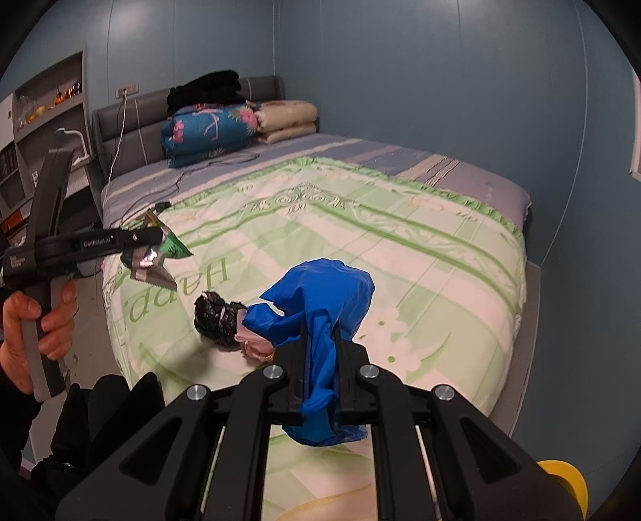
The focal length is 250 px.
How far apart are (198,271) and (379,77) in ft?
5.82

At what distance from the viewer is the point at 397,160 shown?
4.010 feet

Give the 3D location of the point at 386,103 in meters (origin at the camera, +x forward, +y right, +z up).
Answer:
(1.478, 0.476, 1.130)

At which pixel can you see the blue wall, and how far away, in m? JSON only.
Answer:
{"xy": [441, 80], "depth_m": 1.116}

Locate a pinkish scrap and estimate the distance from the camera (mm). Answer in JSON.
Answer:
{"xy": [254, 347], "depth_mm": 274}

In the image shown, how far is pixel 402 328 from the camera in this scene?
0.32 metres

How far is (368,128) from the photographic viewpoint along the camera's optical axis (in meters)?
1.69

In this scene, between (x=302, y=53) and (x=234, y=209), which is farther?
(x=302, y=53)

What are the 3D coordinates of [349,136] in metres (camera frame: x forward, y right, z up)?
(1.846, 0.236, 1.021)

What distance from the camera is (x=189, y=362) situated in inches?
10.97

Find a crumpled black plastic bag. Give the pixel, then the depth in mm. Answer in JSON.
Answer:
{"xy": [218, 321], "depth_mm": 288}

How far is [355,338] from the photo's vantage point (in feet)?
1.03

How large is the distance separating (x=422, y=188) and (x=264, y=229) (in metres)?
0.55

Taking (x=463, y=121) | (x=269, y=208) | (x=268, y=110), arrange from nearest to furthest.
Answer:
(x=269, y=208) < (x=463, y=121) < (x=268, y=110)

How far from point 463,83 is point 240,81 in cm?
186.2

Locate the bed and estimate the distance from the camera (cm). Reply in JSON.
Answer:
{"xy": [441, 256], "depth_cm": 43.8}

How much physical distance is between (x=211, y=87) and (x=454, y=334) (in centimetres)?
180.8

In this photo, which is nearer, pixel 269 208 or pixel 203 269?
pixel 203 269

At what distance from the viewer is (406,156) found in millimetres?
1313

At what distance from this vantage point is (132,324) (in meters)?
0.33

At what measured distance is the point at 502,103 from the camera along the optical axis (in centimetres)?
92.1

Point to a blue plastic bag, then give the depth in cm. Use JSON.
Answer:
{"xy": [320, 297], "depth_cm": 11.9}
